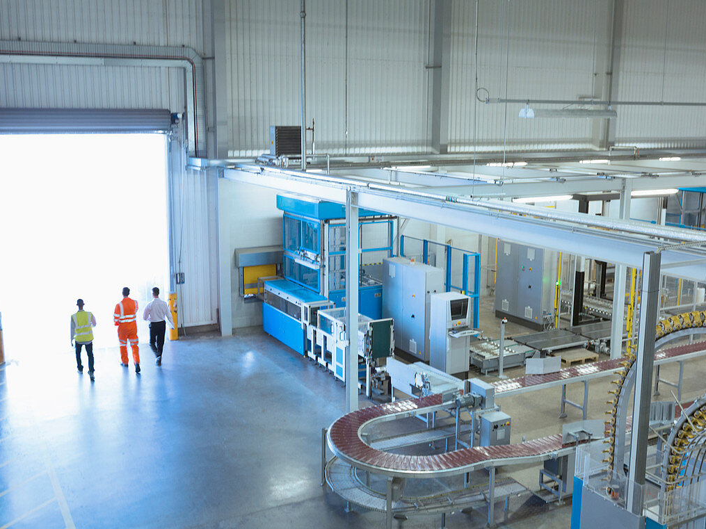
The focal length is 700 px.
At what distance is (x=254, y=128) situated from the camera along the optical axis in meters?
14.4

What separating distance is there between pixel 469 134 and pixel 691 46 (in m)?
8.28

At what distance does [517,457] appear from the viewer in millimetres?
7798

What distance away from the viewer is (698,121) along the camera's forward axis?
21.0 m

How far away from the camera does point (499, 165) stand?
14.1 meters

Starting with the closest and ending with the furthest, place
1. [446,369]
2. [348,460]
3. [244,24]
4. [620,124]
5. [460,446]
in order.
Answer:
[348,460]
[460,446]
[446,369]
[244,24]
[620,124]

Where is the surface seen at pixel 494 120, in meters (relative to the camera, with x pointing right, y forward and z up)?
(3.54, 17.39, 3.59)

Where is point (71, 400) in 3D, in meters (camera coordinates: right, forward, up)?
(-4.44, 11.04, -2.14)

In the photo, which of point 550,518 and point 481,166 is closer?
point 550,518

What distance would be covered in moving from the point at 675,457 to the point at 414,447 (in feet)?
13.4

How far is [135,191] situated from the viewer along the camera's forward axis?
13570 millimetres

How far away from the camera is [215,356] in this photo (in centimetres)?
1311

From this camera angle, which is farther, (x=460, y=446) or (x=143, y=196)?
(x=143, y=196)

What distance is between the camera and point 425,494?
8325mm

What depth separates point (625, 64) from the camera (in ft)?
61.7

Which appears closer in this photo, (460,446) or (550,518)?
(550,518)

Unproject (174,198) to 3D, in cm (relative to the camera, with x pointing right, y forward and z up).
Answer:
(-354, 1389, 131)

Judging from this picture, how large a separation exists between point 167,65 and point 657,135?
1410cm

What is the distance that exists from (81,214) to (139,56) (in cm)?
314

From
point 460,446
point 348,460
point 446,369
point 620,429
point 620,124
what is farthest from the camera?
point 620,124

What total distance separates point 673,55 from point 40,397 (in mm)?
18427

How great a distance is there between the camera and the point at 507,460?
7.73 metres

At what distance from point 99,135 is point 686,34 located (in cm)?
1645
